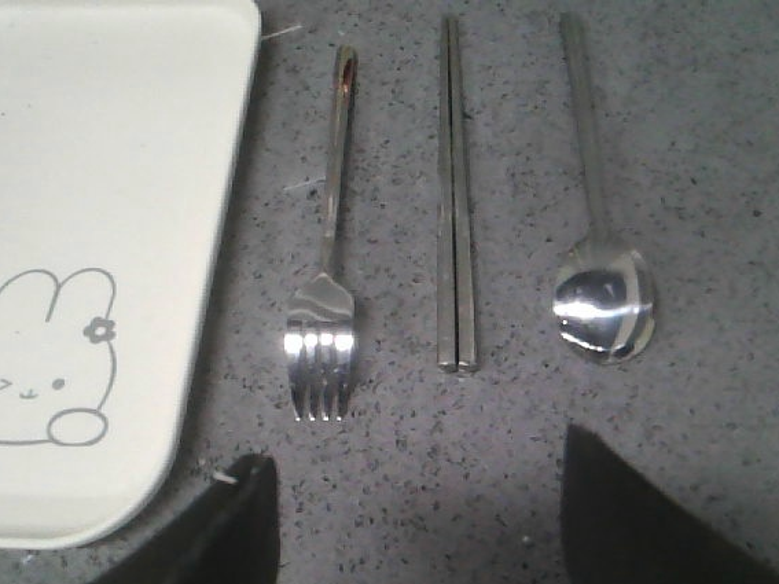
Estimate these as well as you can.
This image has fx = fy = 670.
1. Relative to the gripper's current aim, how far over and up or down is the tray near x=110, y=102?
Slide 14.1 centimetres to the left and 5.2 centimetres up.
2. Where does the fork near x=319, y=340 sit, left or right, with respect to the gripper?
left
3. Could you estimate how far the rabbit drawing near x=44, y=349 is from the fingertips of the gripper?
Something like 19.2 centimetres.
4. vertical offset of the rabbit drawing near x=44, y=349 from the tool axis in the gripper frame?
The up/down offset of the rabbit drawing near x=44, y=349 from the tool axis, in the gripper's frame, is 2.9 centimetres down.
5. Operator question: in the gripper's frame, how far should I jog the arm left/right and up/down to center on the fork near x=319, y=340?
The in-plane displacement from the gripper axis to the fork near x=319, y=340 amounts to 3.6 centimetres to the left and 2.2 centimetres down.
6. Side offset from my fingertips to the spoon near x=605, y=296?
Maybe 6.8 centimetres to the right.
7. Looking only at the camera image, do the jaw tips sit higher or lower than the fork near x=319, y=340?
In the camera image, the jaw tips appear lower than the fork near x=319, y=340.
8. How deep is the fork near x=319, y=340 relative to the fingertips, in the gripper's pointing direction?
Around 12.2 centimetres to go.
